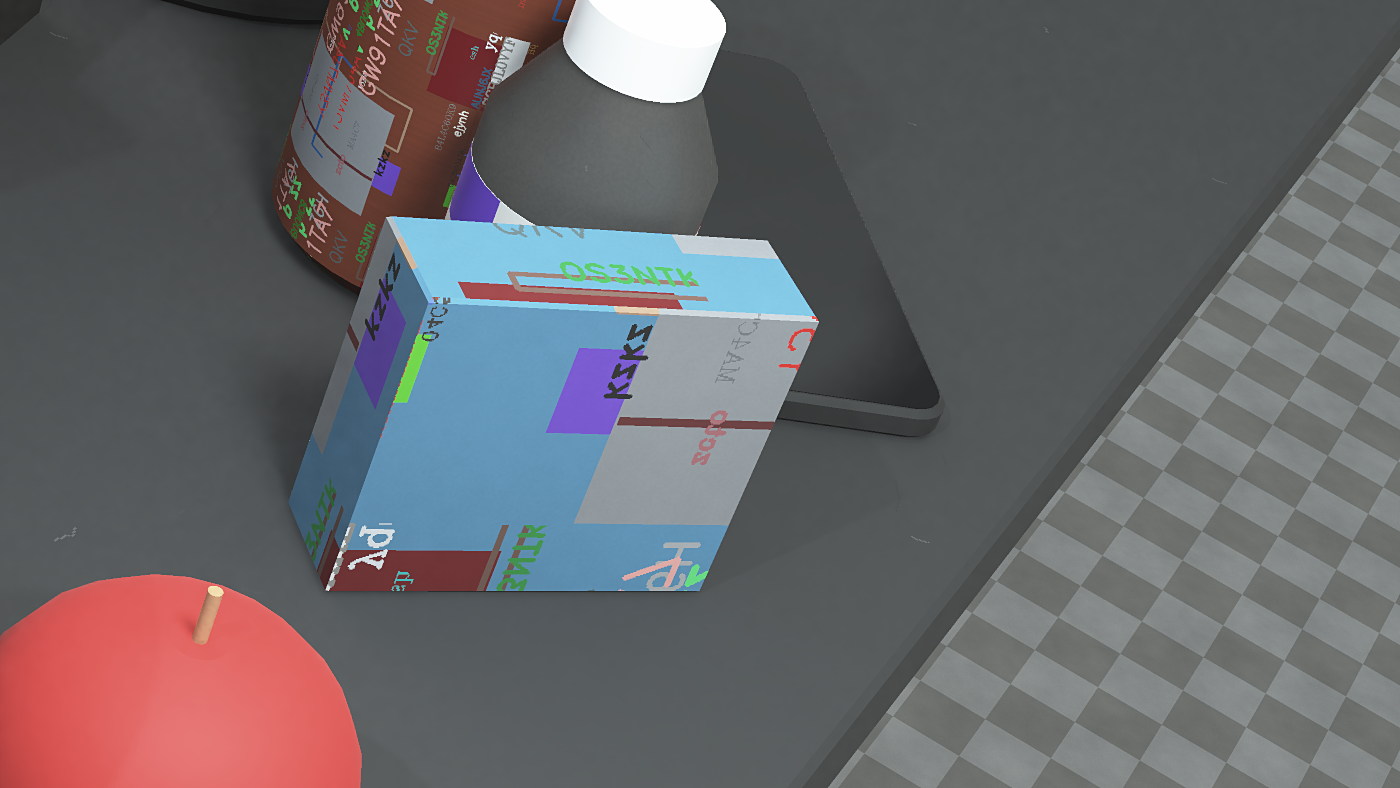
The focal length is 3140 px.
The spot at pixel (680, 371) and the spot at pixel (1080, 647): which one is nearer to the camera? The spot at pixel (680, 371).
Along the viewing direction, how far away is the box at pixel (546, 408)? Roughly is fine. Approximately 603 millimetres.
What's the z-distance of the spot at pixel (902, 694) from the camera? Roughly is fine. Approximately 2096 millimetres.
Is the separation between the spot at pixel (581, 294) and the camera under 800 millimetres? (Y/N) Y.
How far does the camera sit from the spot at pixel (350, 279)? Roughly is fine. Approximately 691 millimetres.
